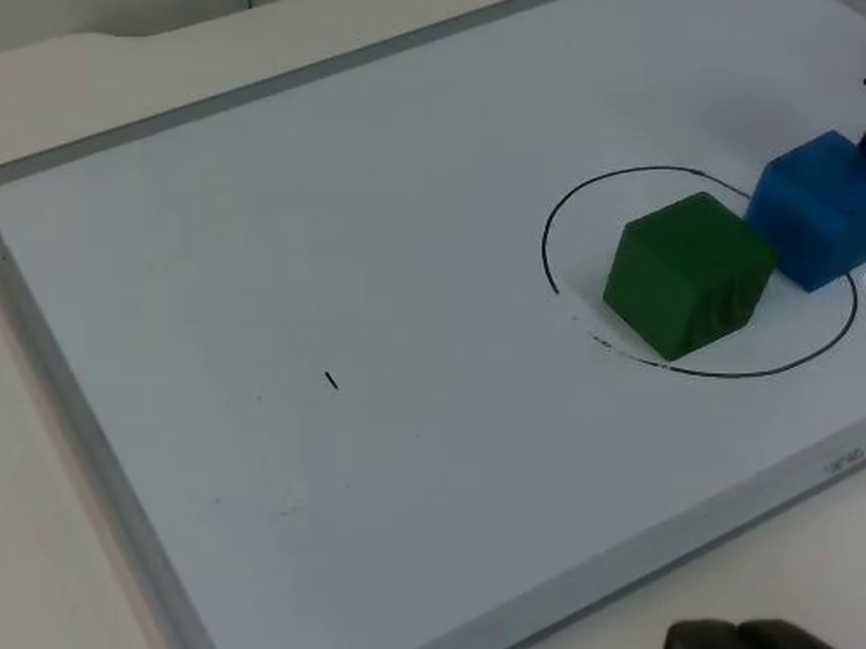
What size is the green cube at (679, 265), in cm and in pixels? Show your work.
Actual span ~ 7.6 cm
Edges: (633, 222), (743, 326)
Span in pixels = sqrt((743 - 633)**2 + (326 - 222)**2) = 151 px
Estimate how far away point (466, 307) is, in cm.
53.6
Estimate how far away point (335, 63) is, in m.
0.68
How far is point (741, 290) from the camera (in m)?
0.49
